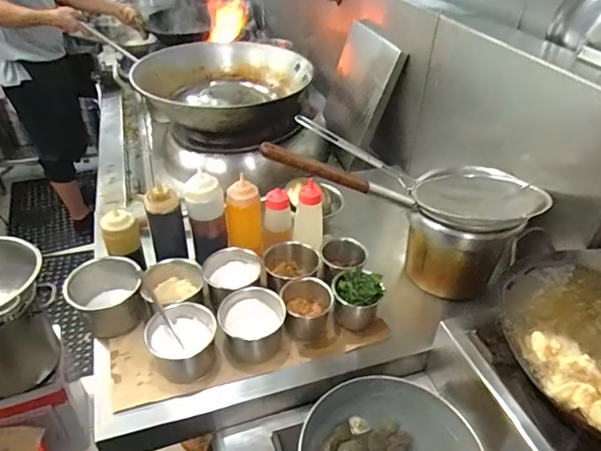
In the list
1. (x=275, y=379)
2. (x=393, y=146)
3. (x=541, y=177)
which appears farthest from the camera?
(x=393, y=146)

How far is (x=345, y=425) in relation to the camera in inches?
30.01

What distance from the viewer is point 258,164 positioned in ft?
4.170

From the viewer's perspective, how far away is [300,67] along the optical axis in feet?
4.812

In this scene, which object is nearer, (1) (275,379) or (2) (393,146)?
(1) (275,379)

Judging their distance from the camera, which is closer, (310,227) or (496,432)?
(496,432)

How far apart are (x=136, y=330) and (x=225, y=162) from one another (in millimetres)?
614

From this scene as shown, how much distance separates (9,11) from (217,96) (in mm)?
707

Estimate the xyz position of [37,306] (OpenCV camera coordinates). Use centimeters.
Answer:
(-65.3, 20.0, 113.2)

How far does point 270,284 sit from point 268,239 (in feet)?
0.447

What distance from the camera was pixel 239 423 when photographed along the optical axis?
32.26 inches

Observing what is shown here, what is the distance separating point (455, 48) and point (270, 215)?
73.7 cm

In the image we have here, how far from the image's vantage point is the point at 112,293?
939 mm

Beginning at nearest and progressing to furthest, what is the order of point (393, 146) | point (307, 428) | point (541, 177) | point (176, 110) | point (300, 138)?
point (307, 428) → point (541, 177) → point (176, 110) → point (300, 138) → point (393, 146)

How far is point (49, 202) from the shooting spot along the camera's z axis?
2080 millimetres

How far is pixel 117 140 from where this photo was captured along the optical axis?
5.270 ft

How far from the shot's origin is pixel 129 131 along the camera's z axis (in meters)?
1.594

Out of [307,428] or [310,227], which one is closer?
[307,428]

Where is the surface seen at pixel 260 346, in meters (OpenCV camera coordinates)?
(-0.073, 0.218, 0.824)

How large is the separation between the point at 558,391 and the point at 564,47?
738 mm

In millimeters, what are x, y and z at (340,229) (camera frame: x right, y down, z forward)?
(102, 9, 1169)

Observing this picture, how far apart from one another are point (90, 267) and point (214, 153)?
546mm

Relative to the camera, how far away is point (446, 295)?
96.9 cm
